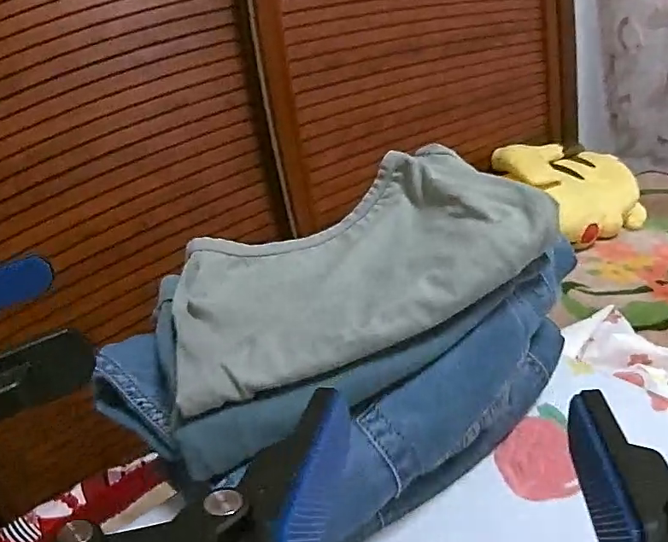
farther from camera (the spot at (417,29) vs the spot at (366,271)): The spot at (417,29)
the jeans at pixel (427,412) distance to camera: 25.7 cm
the spot at (207,305) observed depth: 29.2 cm
